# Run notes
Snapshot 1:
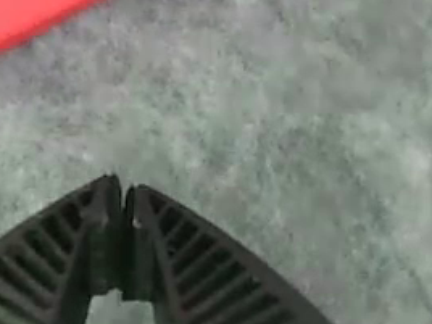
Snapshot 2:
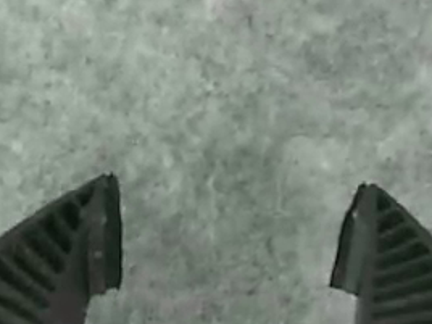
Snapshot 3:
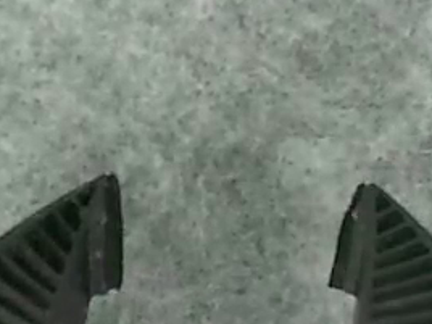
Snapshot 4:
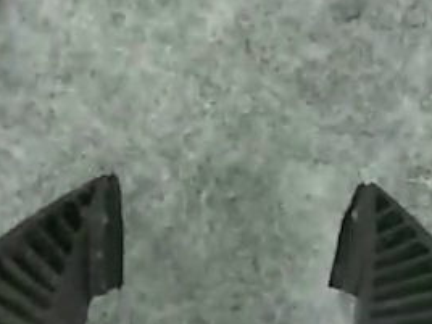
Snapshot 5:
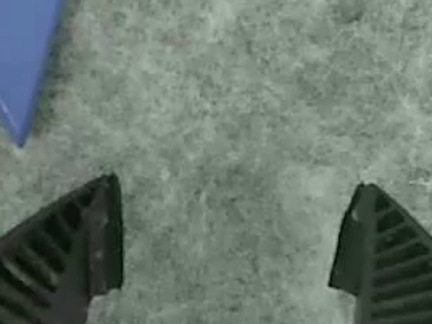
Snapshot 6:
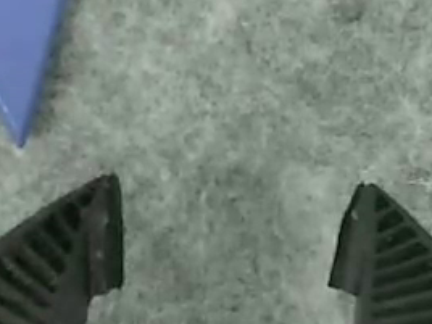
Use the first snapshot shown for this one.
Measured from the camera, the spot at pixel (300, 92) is one hundred forty-three millimetres away.
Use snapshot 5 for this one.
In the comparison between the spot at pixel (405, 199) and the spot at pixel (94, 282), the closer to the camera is the spot at pixel (94, 282).
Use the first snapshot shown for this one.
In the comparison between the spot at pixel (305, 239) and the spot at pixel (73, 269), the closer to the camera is the spot at pixel (73, 269).
